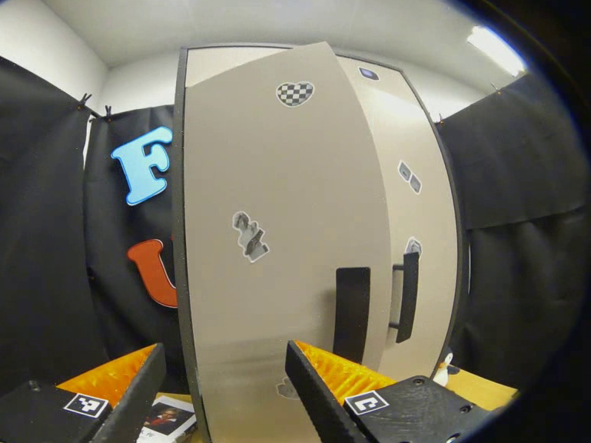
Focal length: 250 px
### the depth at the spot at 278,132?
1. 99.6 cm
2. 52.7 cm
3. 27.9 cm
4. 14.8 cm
3

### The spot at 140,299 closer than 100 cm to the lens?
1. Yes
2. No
1

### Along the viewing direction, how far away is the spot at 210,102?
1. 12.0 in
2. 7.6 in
1

